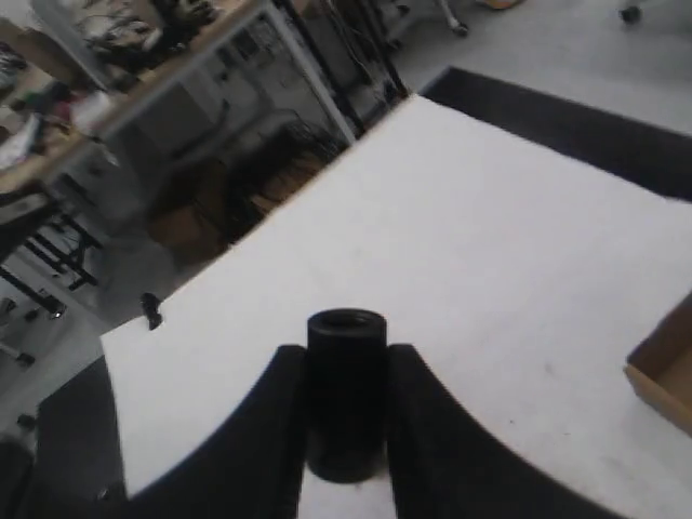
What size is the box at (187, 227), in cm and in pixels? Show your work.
Real size ~ 39.4 cm
Opposite edges: (187, 171), (187, 264)
Size in the image = 264 - 171 = 93 px
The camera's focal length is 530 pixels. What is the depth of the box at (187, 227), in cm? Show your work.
Depth = focal length * real size / size in the image = 530 * 39.4 / 93 = 224.5 cm
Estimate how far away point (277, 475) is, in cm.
7.1
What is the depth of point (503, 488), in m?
0.066
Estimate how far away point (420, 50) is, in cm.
252.0
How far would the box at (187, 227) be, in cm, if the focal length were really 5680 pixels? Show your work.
Depth = focal length * real size / size in the image = 5680 * 39.4 / 93 = 2406.4 cm
